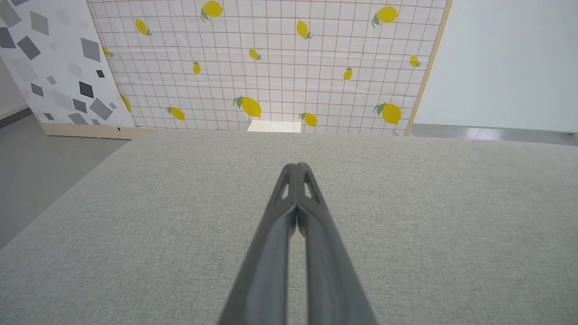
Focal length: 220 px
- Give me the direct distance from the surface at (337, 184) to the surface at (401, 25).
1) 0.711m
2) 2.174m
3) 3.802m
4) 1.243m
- 1
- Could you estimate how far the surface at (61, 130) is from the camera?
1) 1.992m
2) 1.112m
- 2
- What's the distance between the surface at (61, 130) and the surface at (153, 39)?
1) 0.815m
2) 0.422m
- 1
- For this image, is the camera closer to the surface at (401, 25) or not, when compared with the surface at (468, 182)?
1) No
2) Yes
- 1
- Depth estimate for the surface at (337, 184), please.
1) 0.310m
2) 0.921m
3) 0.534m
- 1
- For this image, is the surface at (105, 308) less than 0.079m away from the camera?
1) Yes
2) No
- 2
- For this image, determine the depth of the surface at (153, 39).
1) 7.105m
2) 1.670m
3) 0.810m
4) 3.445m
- 3
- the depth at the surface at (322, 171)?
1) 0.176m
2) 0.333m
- 2
